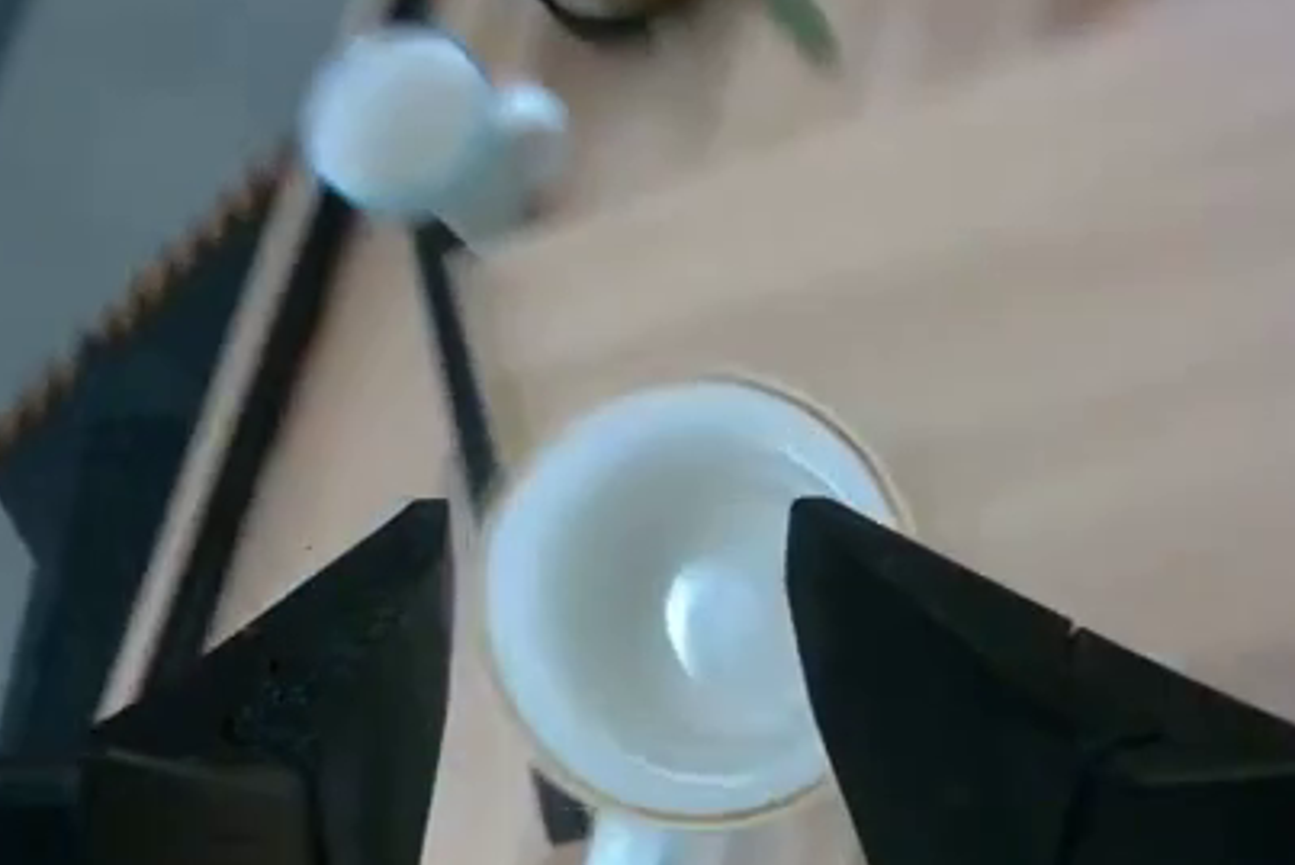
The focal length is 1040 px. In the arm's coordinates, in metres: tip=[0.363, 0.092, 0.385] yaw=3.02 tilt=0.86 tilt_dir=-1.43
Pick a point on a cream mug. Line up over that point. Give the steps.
Cream mug: at (641, 635)
Where the gripper would land: (744, 709)
Gap right in the image ≈ -0.019 m
Gap up in the image ≈ 0.016 m
Image right, in the arm's axes = (cos(yaw), sin(yaw)) = (cos(3.02), sin(3.02)) = (-0.993, 0.121)
Image up, in the arm's axes = (-sin(yaw), cos(yaw)) = (-0.121, -0.993)
Move = gap right · image right + gap up · image up = -0.019 · (-0.993, 0.121) + 0.016 · (-0.121, -0.993) = (0.017, -0.018) m
Goal = tip + move = (0.363, 0.092) + (0.017, -0.018) = (0.380, 0.074) m
Distance to move = √(0.017² + (-0.018)²) = 0.025 m
Lined up to begin with (within 0.02 m)? 0.025 ≥ 0.02, so no
